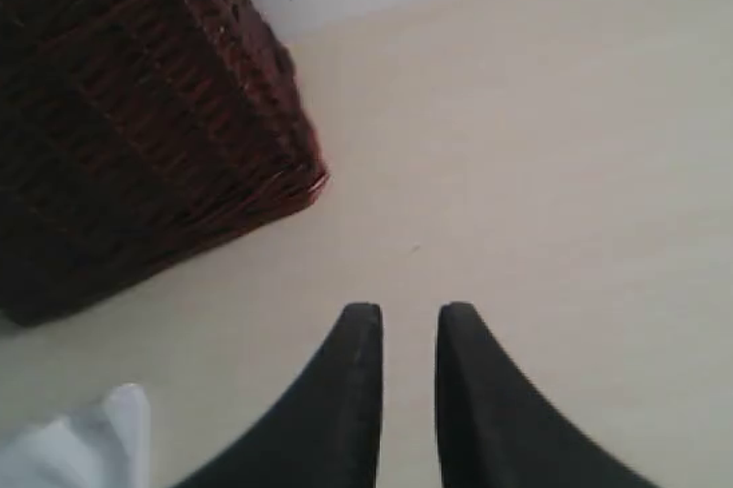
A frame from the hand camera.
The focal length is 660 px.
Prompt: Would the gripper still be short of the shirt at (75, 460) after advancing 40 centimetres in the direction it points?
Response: no

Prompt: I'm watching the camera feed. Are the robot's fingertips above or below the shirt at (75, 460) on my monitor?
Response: above

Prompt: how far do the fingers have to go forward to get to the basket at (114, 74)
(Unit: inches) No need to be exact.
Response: 11 inches

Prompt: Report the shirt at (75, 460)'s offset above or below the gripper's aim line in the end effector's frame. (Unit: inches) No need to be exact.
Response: 10 inches down

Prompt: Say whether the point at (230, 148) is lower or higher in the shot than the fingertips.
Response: higher

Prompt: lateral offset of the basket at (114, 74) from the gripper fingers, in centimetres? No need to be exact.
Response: 17 centimetres left

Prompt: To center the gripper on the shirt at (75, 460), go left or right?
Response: left

